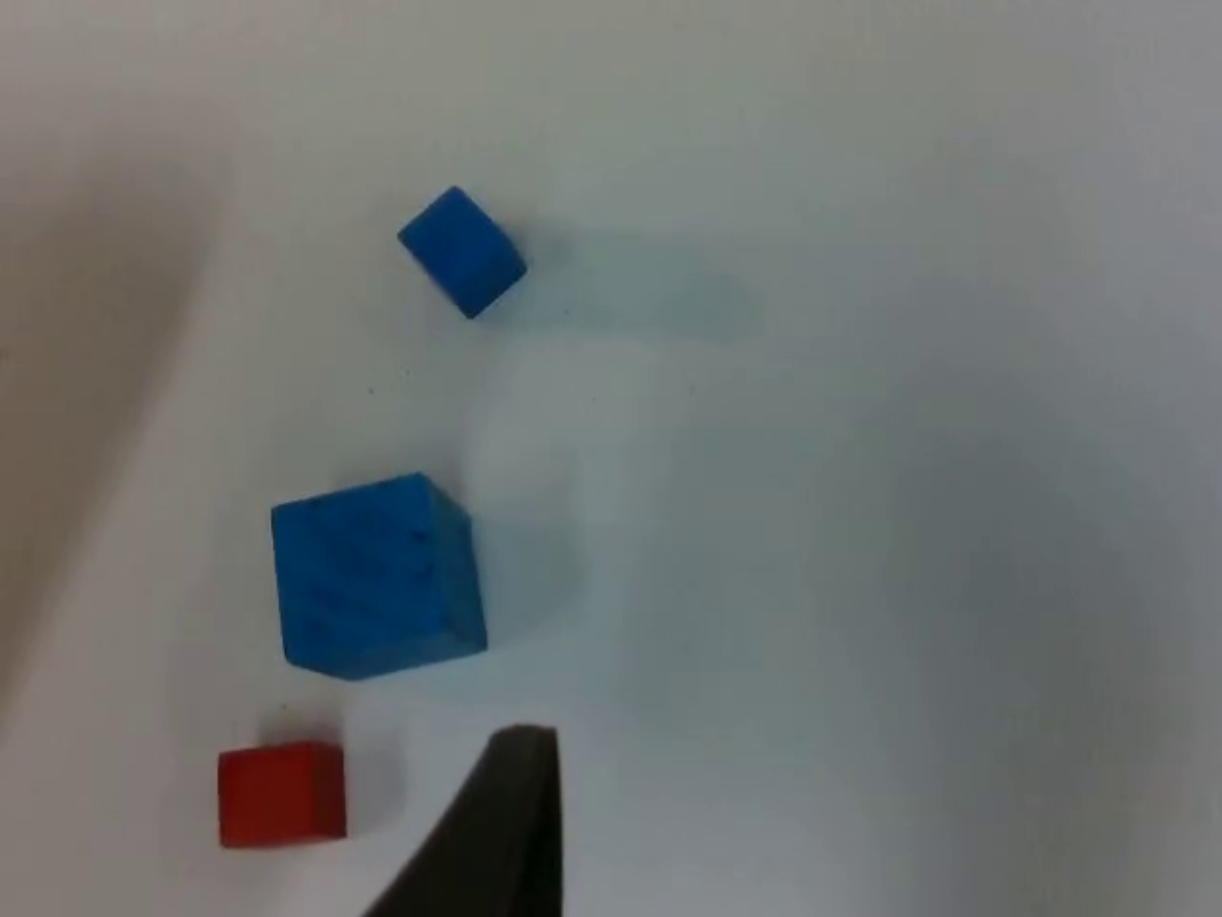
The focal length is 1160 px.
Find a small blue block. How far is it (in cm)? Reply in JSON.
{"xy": [463, 253], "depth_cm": 39.8}
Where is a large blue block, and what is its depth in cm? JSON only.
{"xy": [373, 575], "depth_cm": 34.6}
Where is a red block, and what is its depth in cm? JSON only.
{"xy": [281, 795], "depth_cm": 35.2}
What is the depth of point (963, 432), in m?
0.381
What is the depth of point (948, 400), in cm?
38.6
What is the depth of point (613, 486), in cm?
39.5
